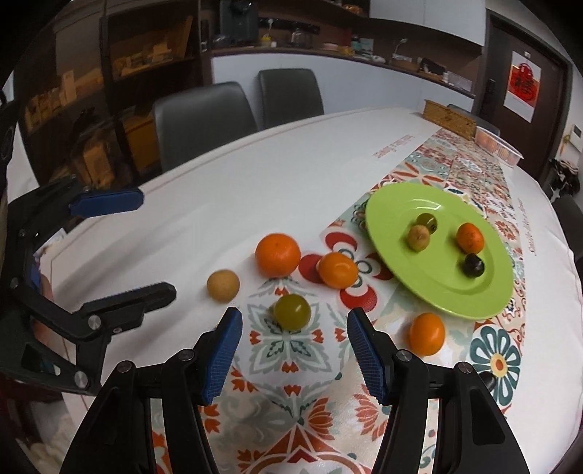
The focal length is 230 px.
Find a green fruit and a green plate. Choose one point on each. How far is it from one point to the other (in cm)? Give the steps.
Green fruit: pixel (292, 310), depth: about 16.1 cm
Green plate: pixel (448, 288), depth: about 18.9 cm
Difference in the image plane: about 15.9 cm
Depth difference = 18.9 - 16.1 = 2.8 cm
Straight-line distance = sqrt(difference in the image plane^2 + depth difference^2) = sqrt(15.9^2 + 2.8^2) = 16.1 cm
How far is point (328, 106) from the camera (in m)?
1.234
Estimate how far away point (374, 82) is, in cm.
143.1
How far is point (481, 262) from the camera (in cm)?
18.5
